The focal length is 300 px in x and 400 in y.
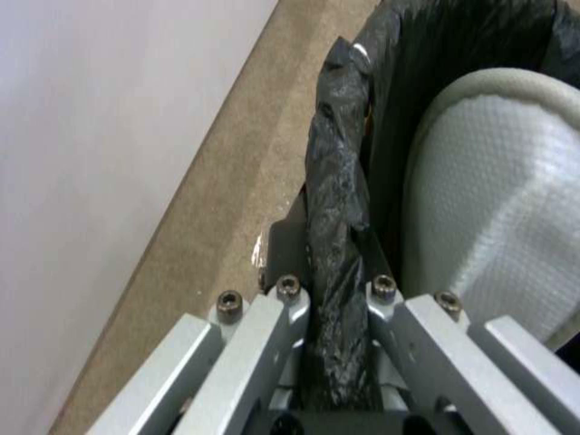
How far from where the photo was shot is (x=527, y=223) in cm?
12.5

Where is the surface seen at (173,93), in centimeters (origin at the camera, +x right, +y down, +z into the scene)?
(-20.5, -16.3, 53.2)

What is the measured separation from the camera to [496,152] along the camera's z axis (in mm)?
132

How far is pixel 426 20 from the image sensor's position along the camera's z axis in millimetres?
142

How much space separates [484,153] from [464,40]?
0.163ft

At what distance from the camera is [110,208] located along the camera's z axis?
447mm

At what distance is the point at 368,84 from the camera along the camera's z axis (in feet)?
0.421

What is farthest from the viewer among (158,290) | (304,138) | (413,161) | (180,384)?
(304,138)

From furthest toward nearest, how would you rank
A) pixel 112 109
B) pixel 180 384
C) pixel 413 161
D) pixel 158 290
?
pixel 158 290 > pixel 112 109 > pixel 413 161 > pixel 180 384

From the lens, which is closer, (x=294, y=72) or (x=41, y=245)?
(x=41, y=245)

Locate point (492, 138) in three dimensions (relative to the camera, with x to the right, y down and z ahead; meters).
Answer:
(0.094, -0.026, 0.134)

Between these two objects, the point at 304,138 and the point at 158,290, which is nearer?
the point at 158,290

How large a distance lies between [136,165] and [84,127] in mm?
108

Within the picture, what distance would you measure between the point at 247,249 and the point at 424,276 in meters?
0.424

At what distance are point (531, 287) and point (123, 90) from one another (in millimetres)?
479

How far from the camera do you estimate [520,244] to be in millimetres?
129

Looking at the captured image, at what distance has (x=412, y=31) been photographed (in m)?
0.142

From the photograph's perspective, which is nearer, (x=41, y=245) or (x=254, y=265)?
(x=41, y=245)

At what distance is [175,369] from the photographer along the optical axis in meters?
0.072

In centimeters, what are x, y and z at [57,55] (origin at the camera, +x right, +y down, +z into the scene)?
(-25.5, -13.2, 32.6)

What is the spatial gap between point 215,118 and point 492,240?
640 millimetres

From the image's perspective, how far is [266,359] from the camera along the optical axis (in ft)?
0.250

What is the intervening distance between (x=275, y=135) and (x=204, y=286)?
325mm
